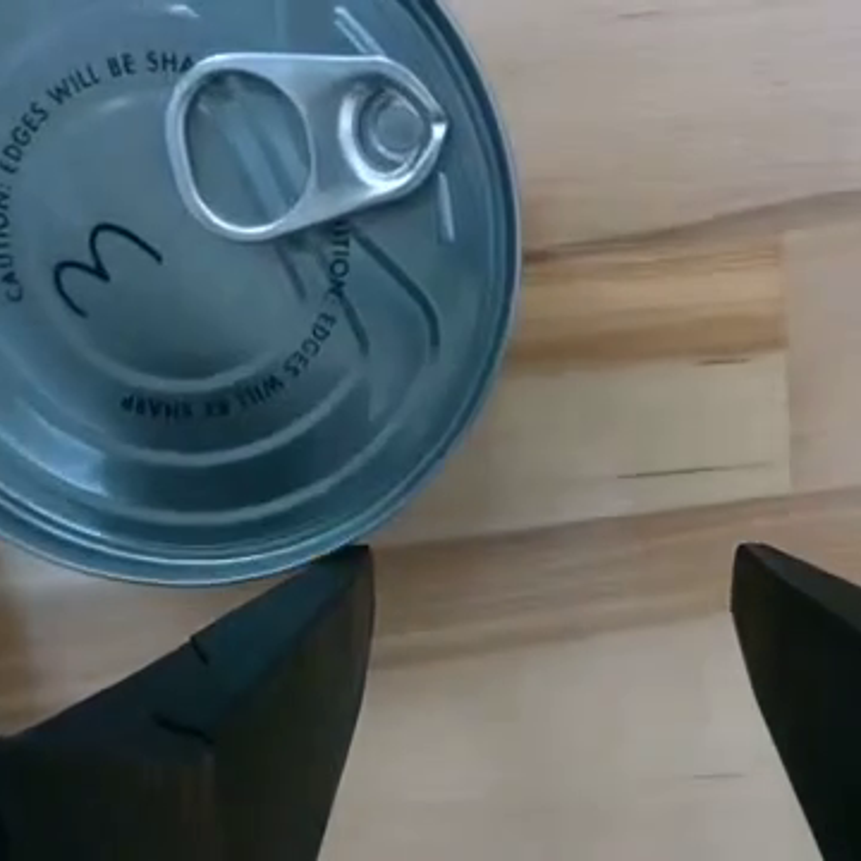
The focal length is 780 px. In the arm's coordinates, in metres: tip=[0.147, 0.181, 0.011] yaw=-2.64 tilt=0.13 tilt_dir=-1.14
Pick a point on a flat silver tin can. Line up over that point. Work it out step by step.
Flat silver tin can: pixel (149, 264)
Spot straight below the gripper: (547, 516)
Gap right in the picture: about -0.051 m
Gap up in the picture: about 0.043 m
Picture right, in the arm's axes = (cos(yaw), sin(yaw)) = (cos(-2.64), sin(-2.64)) = (-0.877, -0.481)
Picture up, in the arm's axes = (-sin(yaw), cos(yaw)) = (0.481, -0.877)
Move = gap right * picture right + gap up * picture up = -0.051 * (-0.877, -0.481) + 0.043 * (0.481, -0.877) = (0.065, -0.013) m
Goal = tip + move = (0.147, 0.181) + (0.065, -0.013) = (0.212, 0.168) m
Distance to move = sqrt(0.065^2 + (-0.013)^2) = 0.066 m
Lined up to begin with (within 0.02 m)? 0.066 >= 0.02, so no
